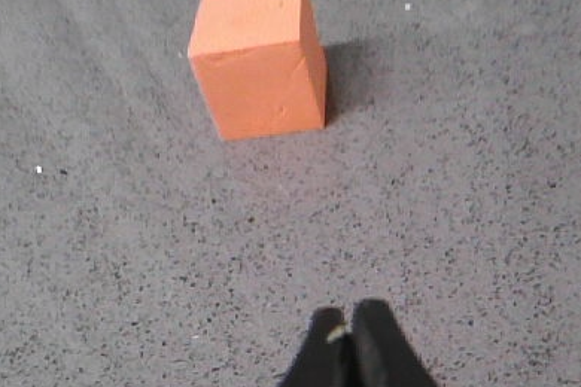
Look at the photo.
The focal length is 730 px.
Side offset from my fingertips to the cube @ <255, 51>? 0.047 metres left
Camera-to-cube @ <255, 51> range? Roughly 0.351 metres
